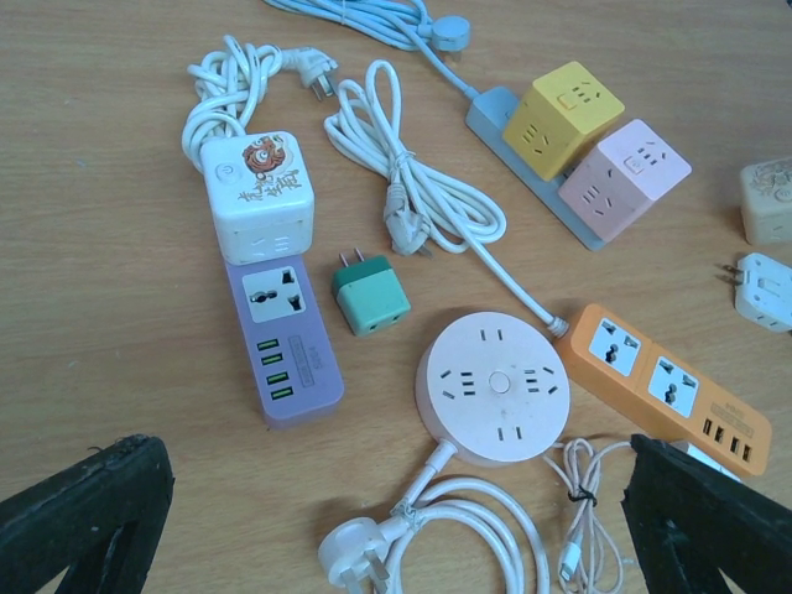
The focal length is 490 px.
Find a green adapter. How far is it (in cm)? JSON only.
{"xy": [369, 296], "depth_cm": 32.7}
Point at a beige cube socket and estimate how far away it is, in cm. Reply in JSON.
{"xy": [765, 180], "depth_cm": 43.2}
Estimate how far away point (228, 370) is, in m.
0.311
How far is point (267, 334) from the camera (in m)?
0.296
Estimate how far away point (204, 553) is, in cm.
26.7
